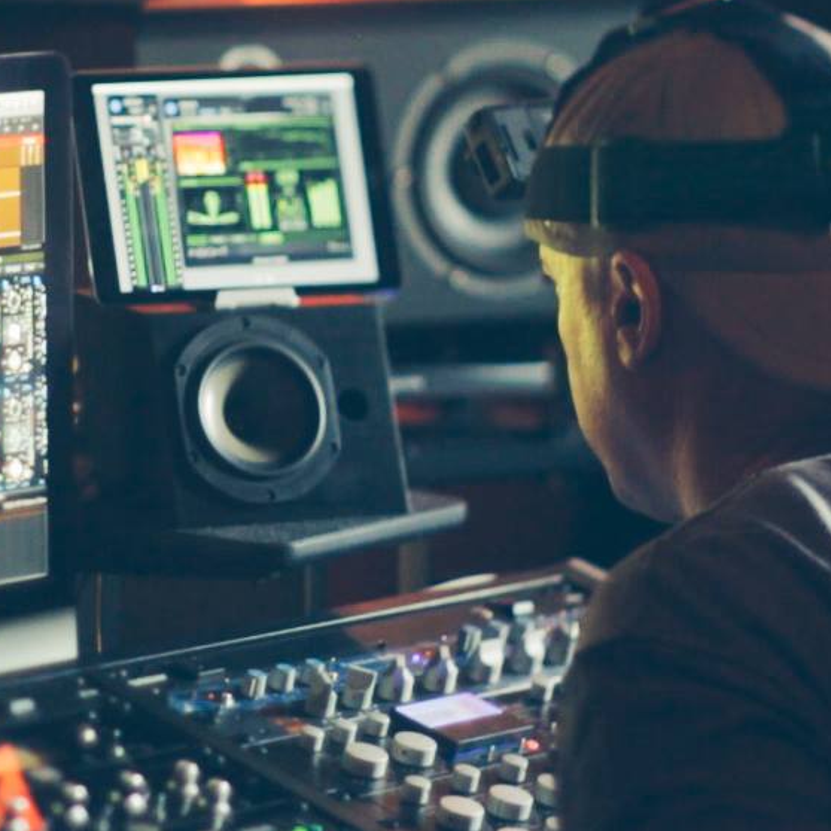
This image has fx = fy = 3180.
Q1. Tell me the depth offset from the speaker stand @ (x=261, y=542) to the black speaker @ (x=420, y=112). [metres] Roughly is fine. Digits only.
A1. 0.4

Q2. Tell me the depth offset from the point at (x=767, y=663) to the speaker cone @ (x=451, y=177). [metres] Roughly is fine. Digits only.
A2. 0.9

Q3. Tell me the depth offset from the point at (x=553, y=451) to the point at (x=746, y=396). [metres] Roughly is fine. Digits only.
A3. -0.8

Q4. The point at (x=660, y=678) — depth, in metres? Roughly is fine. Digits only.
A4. 1.6

